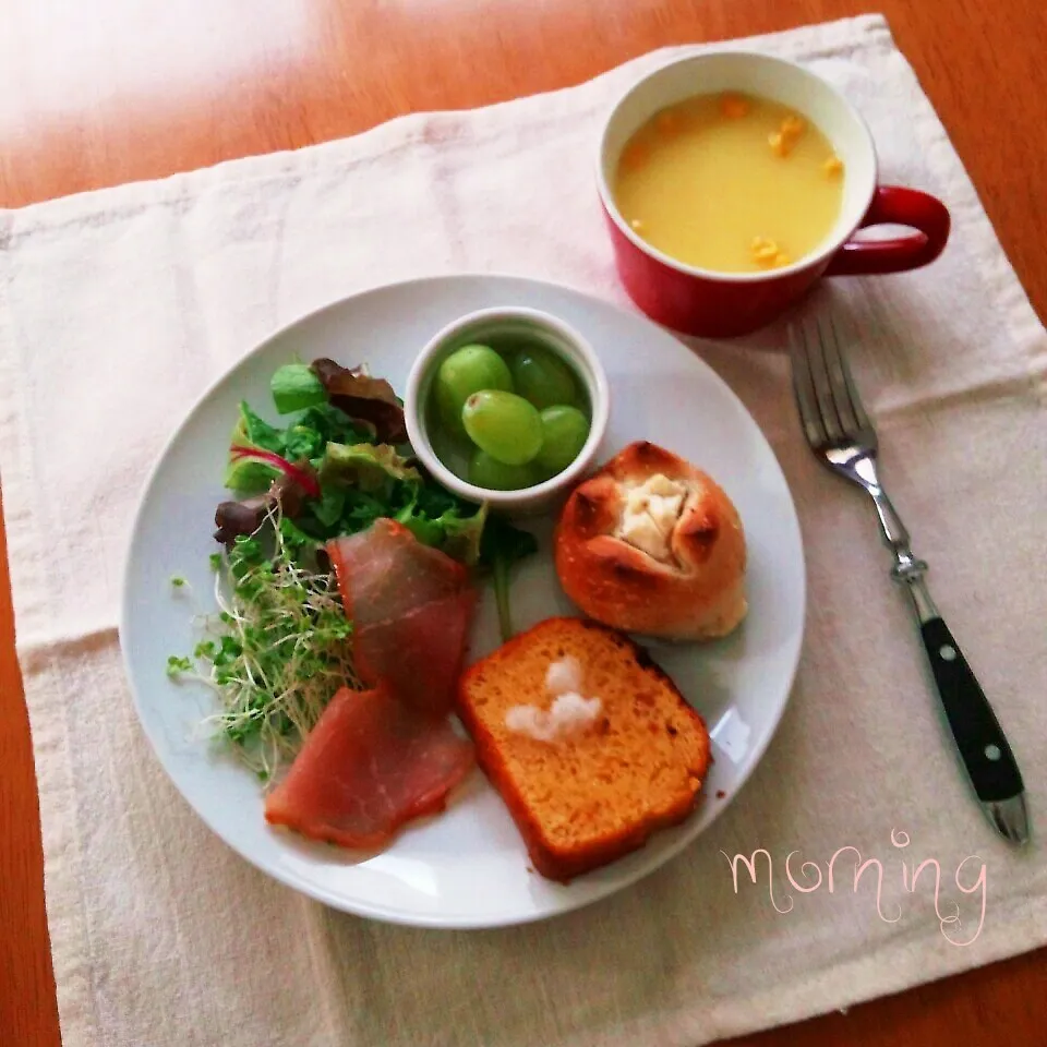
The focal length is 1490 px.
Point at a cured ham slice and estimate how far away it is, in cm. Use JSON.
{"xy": [368, 770], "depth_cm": 48.9}
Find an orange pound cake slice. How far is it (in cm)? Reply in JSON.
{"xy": [582, 742], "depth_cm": 48.8}
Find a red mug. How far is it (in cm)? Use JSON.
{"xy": [793, 280], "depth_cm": 51.0}
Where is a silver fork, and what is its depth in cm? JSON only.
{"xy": [947, 661], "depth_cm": 51.3}
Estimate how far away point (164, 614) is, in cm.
50.7
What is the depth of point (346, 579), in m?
0.50
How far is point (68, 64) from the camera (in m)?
0.63
